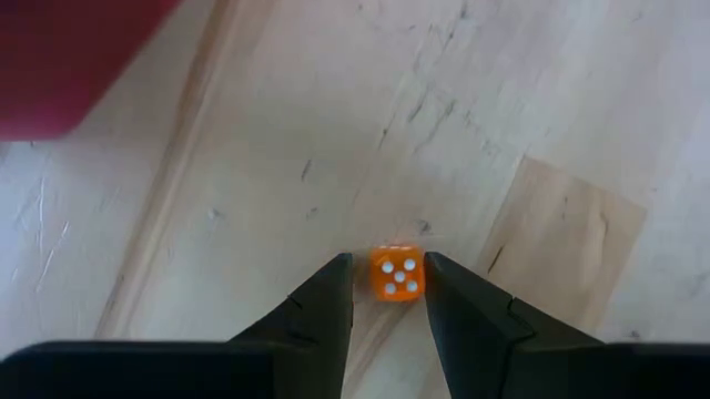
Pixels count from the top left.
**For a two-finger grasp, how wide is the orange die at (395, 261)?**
0.015 m.

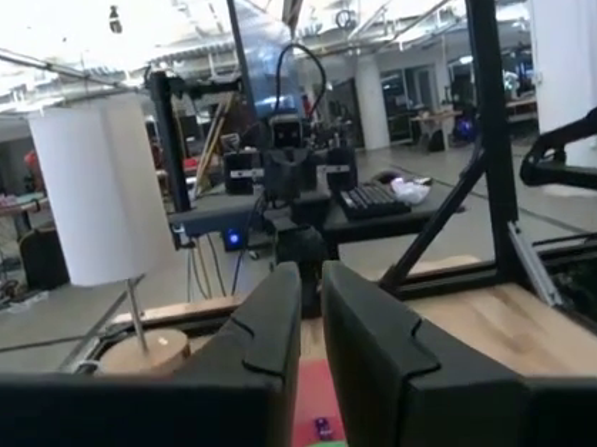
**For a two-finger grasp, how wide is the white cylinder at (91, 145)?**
0.149 m.

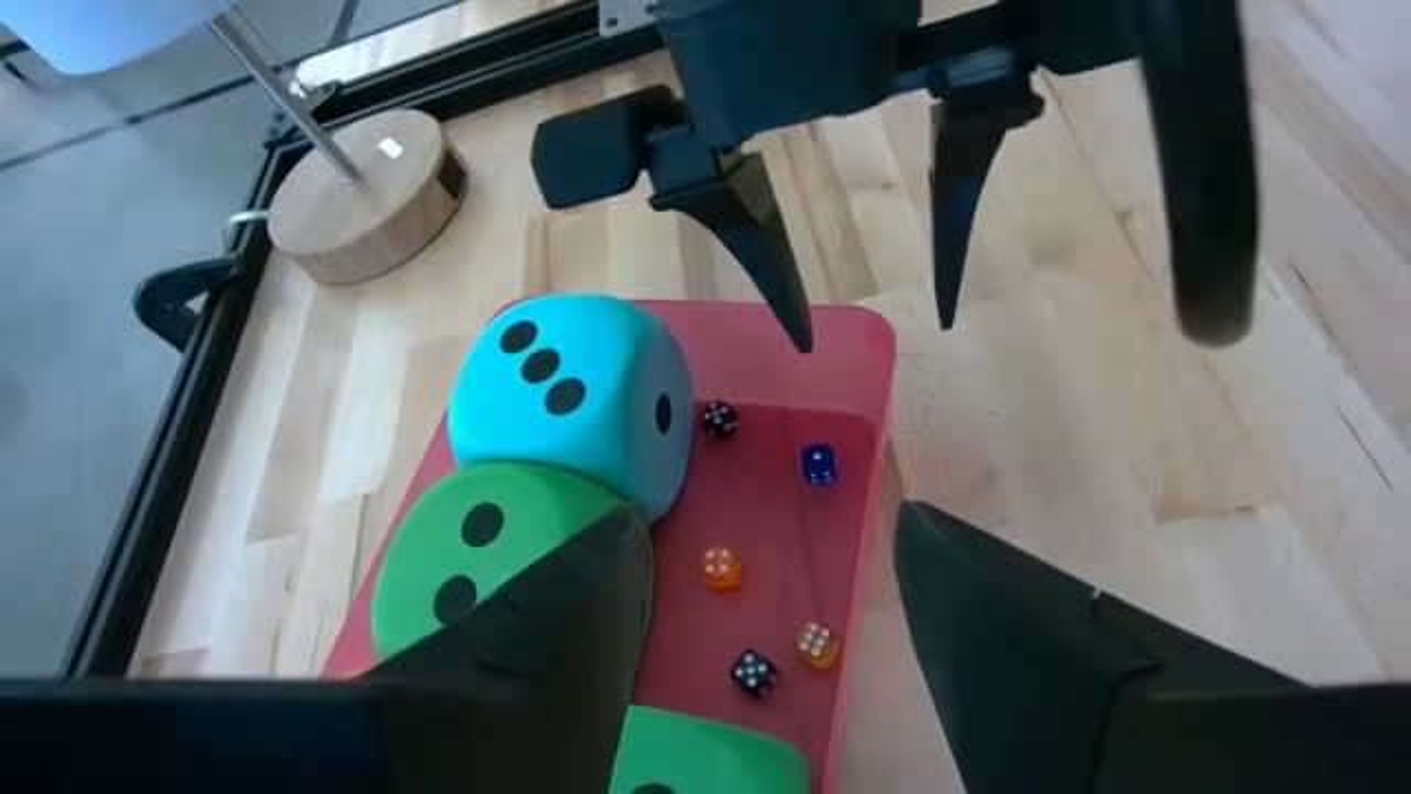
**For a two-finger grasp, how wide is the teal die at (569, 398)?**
0.100 m.

